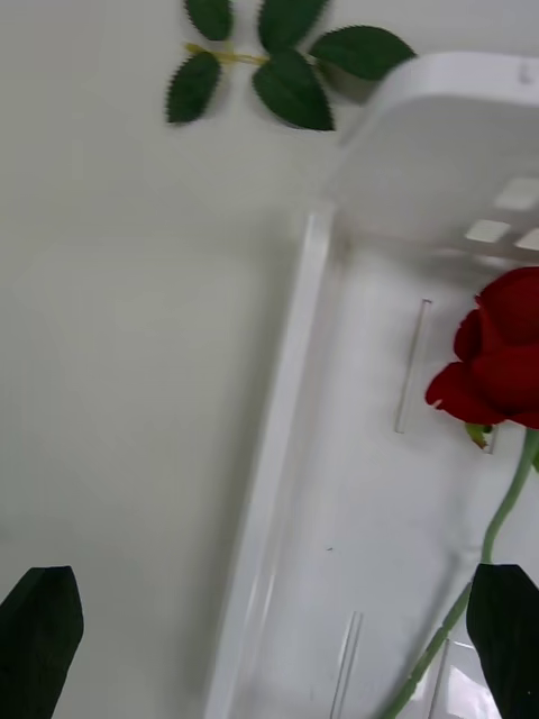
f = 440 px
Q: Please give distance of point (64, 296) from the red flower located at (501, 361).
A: 25.1 cm
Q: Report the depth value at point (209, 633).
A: 26.6 cm
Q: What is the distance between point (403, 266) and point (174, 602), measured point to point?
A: 24.2 cm
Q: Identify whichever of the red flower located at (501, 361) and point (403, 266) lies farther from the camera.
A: point (403, 266)
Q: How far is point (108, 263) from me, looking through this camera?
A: 27.9 cm
